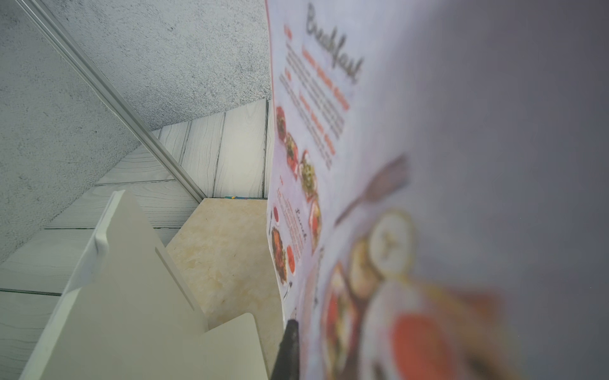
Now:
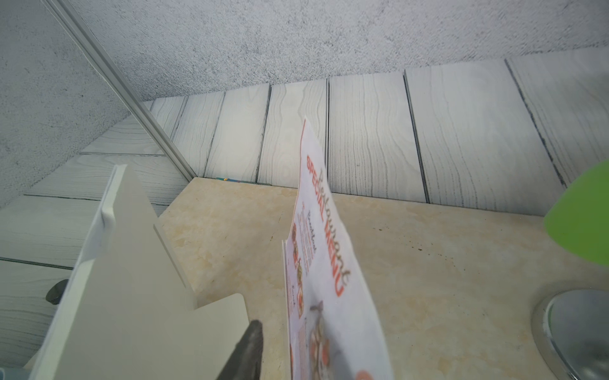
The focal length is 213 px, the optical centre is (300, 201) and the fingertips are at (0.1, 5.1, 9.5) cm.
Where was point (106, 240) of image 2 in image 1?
[98, 266]
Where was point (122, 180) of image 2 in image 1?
[119, 205]
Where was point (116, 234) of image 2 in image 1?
[109, 260]
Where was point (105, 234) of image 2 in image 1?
[97, 260]
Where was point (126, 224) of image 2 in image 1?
[123, 248]
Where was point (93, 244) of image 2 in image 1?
[83, 271]
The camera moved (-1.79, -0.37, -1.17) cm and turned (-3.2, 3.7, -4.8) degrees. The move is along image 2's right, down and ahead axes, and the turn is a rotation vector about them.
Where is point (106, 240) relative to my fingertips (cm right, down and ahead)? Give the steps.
Same point in image 1: (98, 266)
Lens distortion: small
With the camera's turn undone = (98, 266) rotated by (3.2, -3.7, 4.8) degrees = (69, 239)
Shift in x = 69 - 106 = -37 px
Pixels from centre = 69 - 300 = -231 px
Depth = (focal length * move right - pixels from centre * move ahead) / shift = (213 * (-1.79) - (-231) * (-1.17)) / (-37) = (-381.27 - 270.27) / (-37) = -651.54 / (-37) = 17.6 cm
Right of the camera ~ -16.1 cm
Down from the camera ~ 3.0 cm
From the fingertips = (right, down, depth) - fingertips = (-16.1, 3.0, 17.6) - (0.1, 5.1, 9.5) = (-16.2, -2.1, 8.1) cm
Between the fingers? no
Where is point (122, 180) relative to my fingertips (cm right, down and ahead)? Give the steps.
Same point in image 1: (119, 205)
Lens distortion: small
With the camera's turn undone = (119, 205) rotated by (3.2, -3.7, 4.8) degrees = (94, 176)
Shift in x = 94 - 122 = -28 px
Pixels from centre = 94 - 300 = -206 px
Depth = (focal length * move right - pixels from centre * move ahead) / shift = (213 * (-1.79) - (-206) * (-1.17)) / (-28) = (-381.27 - 241.02) / (-28) = -622.29 / (-28) = 22.2 cm
Right of the camera = (x - centre x) * depth / focal length = (122 - 300) * 22.2 / 213 = -18.6 cm
Down from the camera = (y - centre y) * depth / focal length = (180 - 201) * 22.2 / 213 = -2.2 cm
From the fingertips = (right, down, depth) - fingertips = (-18.6, -2.2, 22.2) - (0.1, 5.1, 9.5) = (-18.7, -7.3, 12.7) cm
Between the fingers? no
